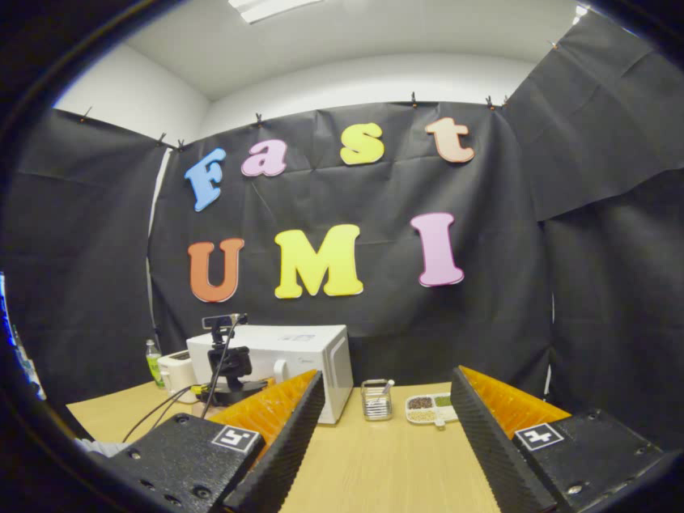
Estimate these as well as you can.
The depth at the basket located at 376,400 is 24 inches.
The photo places point 335,293 at a depth of 38 inches.
When the microwave oven located at 298,361 and point 395,463 are compared by camera distance, the farther is the microwave oven located at 298,361.
The photo places point 170,267 at a depth of 43 inches.
Point 513,155 sits 34 inches from the camera.
The camera is separated from point 590,211 by 20 inches.
Point 448,153 has a depth from the camera of 37 inches.
The direct distance between the basket located at 376,400 and the microwave oven located at 298,361 works out to 11 inches.
